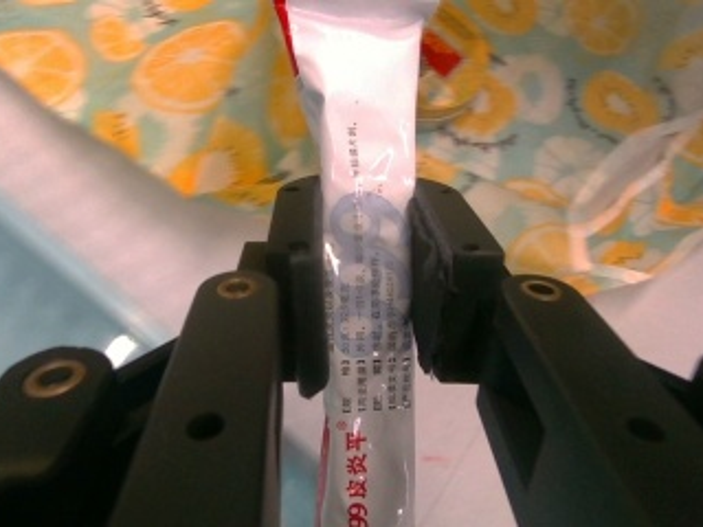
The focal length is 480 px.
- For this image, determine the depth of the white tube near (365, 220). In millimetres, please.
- 97 millimetres
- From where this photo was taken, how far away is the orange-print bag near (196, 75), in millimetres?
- 194 millimetres
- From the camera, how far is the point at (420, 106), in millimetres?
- 233 millimetres
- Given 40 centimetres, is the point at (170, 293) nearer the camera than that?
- yes
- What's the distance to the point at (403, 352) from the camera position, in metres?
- 0.099 metres
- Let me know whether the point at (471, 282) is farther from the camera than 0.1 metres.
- no
